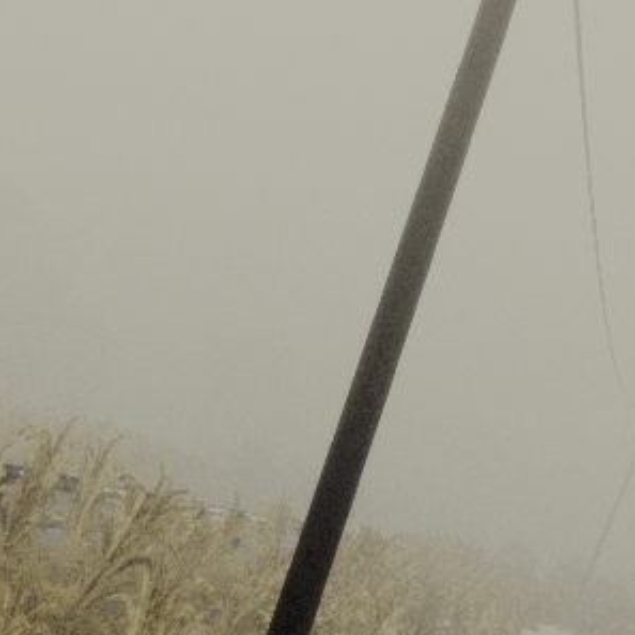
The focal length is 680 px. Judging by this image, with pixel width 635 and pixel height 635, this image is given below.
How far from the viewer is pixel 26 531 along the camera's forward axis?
8132mm

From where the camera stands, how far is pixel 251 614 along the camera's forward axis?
856 cm

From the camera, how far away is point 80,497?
936 cm

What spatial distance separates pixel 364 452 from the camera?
16.1 feet

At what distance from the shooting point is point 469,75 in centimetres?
551

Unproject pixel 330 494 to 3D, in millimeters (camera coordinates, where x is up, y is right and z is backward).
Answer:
(-1257, 55, -4798)

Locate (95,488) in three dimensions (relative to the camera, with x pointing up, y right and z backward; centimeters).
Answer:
(-254, -330, -949)

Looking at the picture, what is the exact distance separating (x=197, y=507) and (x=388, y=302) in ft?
23.8
